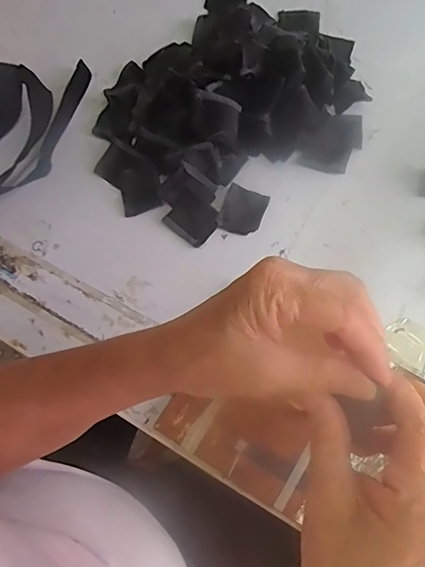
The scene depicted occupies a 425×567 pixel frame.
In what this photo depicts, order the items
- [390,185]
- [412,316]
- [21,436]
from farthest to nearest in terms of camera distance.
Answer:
[390,185] > [412,316] > [21,436]

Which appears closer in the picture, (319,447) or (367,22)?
(319,447)

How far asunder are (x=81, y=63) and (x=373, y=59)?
1.210ft

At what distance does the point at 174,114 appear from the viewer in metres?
0.525

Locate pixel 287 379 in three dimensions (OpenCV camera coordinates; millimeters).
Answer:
(36, 45, 210)

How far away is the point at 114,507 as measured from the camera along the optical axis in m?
0.437

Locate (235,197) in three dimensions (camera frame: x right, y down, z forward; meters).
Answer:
(0.027, -0.097, 0.515)

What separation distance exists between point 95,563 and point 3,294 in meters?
0.291

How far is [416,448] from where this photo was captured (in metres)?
0.188

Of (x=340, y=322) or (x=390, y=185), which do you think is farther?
(x=390, y=185)

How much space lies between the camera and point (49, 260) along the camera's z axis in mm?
516

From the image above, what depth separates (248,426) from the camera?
0.429 meters

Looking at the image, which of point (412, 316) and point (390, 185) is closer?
point (412, 316)

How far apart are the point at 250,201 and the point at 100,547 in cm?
37.2

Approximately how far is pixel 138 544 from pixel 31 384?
21.9 cm

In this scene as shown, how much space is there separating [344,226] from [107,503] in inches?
15.20

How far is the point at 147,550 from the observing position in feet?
1.325

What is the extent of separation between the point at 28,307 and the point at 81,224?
4.32 inches

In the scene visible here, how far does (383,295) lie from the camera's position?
0.478m

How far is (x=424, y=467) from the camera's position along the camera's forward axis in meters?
0.184

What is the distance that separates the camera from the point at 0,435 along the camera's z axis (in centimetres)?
29.2

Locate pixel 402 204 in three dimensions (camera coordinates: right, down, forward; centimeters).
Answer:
(21.7, -8.9, 50.8)

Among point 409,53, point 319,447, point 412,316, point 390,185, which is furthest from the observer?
point 409,53
